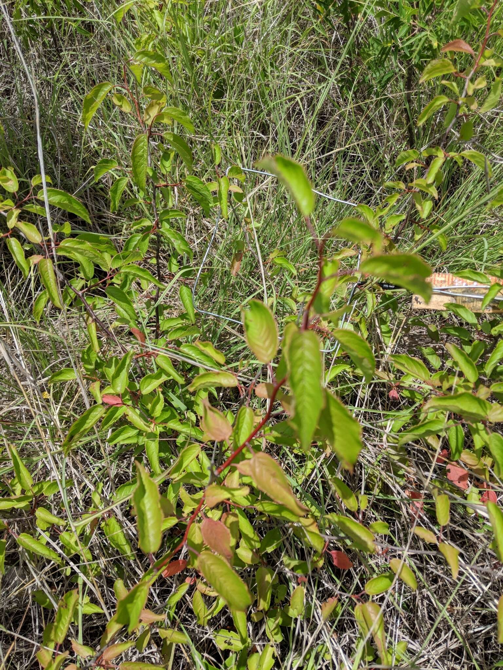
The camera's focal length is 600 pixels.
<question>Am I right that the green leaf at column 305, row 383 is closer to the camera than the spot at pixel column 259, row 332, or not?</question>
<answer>yep</answer>
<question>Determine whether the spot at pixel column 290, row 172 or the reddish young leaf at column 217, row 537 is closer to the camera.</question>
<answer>the spot at pixel column 290, row 172</answer>
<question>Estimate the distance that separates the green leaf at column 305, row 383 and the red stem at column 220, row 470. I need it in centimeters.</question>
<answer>16.0 centimeters</answer>
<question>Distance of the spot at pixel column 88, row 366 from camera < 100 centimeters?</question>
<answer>yep</answer>
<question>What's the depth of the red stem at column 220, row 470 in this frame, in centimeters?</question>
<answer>46.6 centimeters</answer>
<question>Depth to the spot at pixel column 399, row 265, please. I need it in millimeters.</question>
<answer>341 millimeters</answer>
